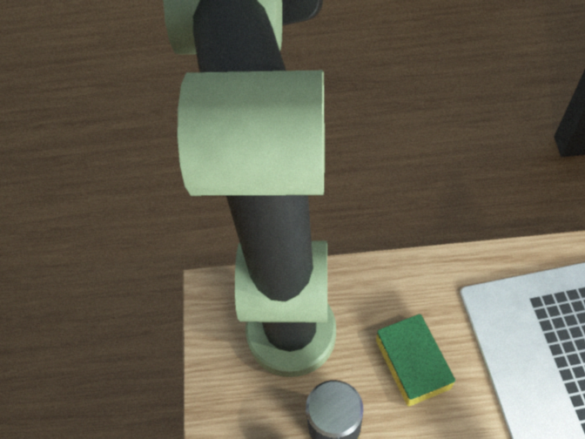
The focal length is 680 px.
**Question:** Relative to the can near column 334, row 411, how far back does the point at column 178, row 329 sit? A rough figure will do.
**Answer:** The distance from the camera to the point at column 178, row 329 exceeds that to the can near column 334, row 411 by 1.0 m.

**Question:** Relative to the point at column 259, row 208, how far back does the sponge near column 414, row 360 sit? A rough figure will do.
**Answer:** The distance from the camera to the sponge near column 414, row 360 exceeds that to the point at column 259, row 208 by 0.4 m.

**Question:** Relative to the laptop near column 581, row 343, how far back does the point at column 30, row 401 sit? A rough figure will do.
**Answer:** The distance from the camera to the point at column 30, row 401 exceeds that to the laptop near column 581, row 343 by 0.8 m.

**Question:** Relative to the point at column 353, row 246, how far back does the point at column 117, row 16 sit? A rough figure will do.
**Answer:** The distance from the camera to the point at column 117, row 16 exceeds that to the point at column 353, row 246 by 0.5 m.

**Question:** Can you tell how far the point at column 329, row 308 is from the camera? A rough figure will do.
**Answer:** The depth of the point at column 329, row 308 is 1.0 m.

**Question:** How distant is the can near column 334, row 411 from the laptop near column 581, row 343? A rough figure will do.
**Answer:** The can near column 334, row 411 lies at a distance from the laptop near column 581, row 343 of about 0.4 m.

